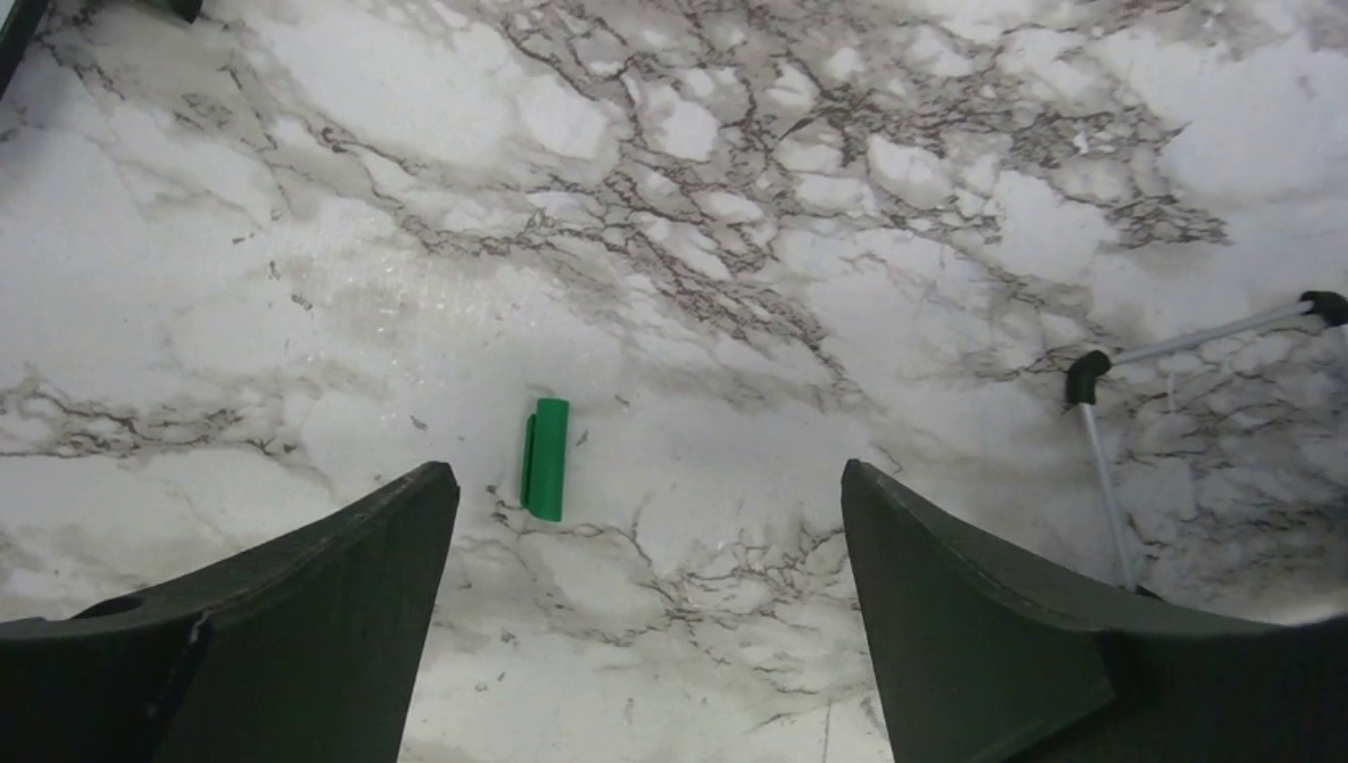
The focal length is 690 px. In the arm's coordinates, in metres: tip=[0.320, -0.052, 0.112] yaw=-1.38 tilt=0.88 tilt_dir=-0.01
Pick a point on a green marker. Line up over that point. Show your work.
Green marker: pixel (546, 429)
Spot straight below the gripper: (591, 437)
Error right in the image ≈ -0.017 m
Error up in the image ≈ 0.004 m
Image right, in the arm's axes = (cos(yaw), sin(yaw)) = (cos(-1.38), sin(-1.38)) = (0.190, -0.982)
Image up, in the arm's axes = (-sin(yaw), cos(yaw)) = (0.982, 0.190)
Move = error right × image right + error up × image up = -0.017 × (0.190, -0.982) + 0.004 × (0.982, 0.190) = (0.001, 0.017) m
Target = tip + move = (0.320, -0.052) + (0.001, 0.017) = (0.321, -0.035) m
Distance to move = √(0.001² + 0.017²) = 0.017 m
Lined up already (within 0.02 m)? 0.017 < 0.02, so yes
